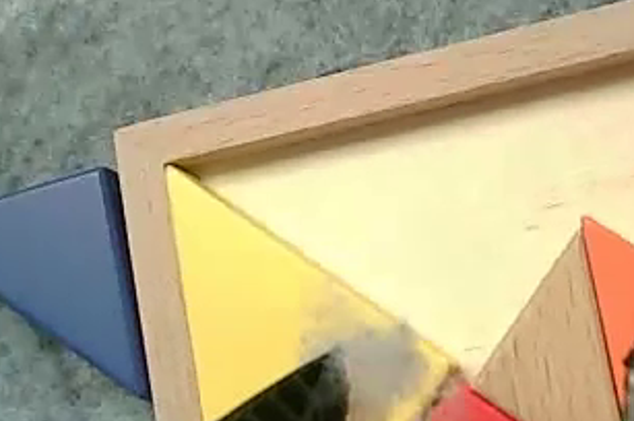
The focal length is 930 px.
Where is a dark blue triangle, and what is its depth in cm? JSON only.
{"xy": [42, 246], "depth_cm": 18.8}
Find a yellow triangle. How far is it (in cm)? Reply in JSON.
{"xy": [263, 308], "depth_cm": 17.5}
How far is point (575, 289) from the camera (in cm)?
16.6
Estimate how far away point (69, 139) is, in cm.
20.0
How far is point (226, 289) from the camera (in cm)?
17.7
